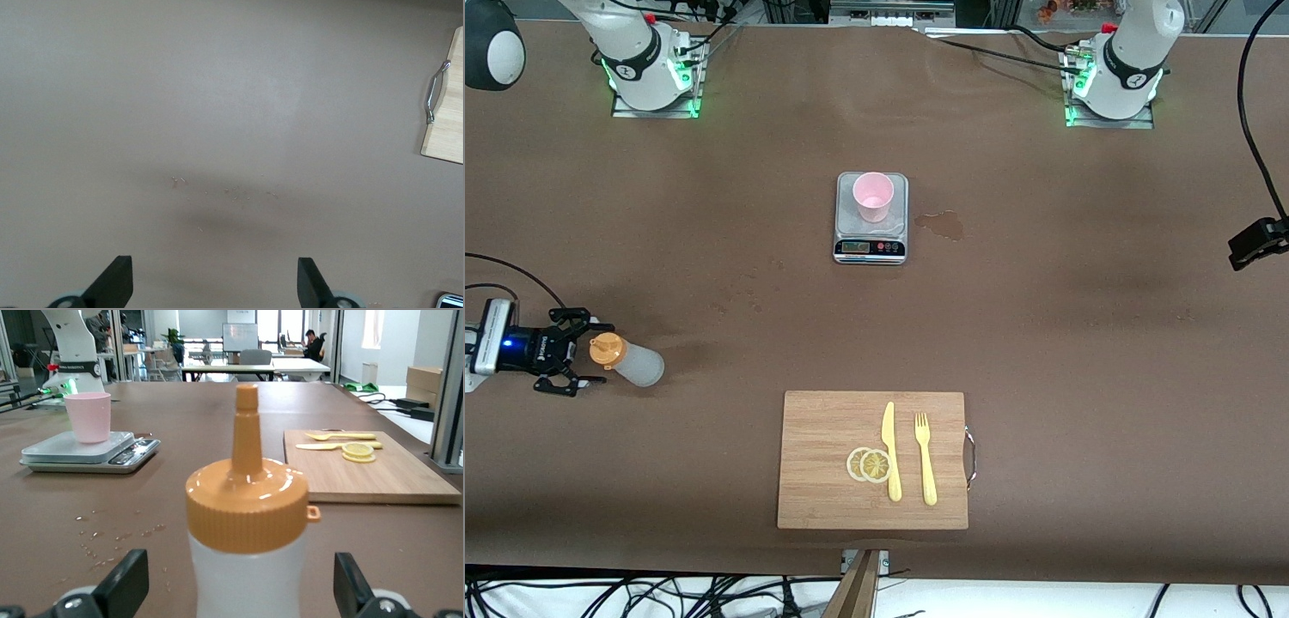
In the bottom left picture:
### Hey, is the sauce at x=244, y=548 within 7 cm of your fingertips right now?
yes

